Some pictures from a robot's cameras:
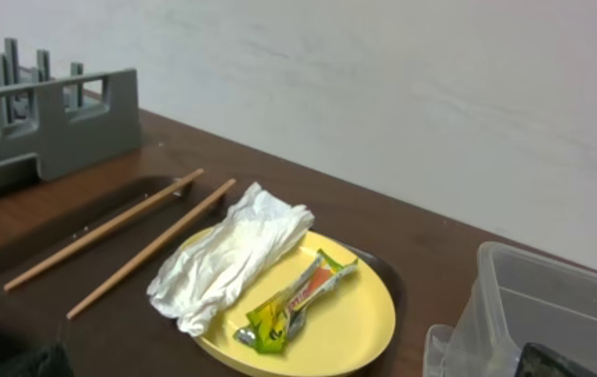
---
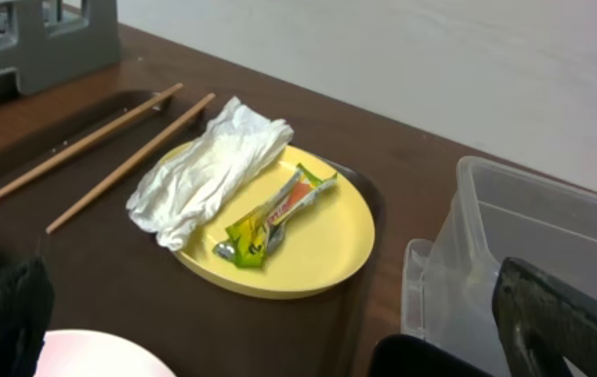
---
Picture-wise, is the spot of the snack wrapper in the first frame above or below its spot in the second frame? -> Below
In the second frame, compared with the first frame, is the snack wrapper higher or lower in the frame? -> Higher
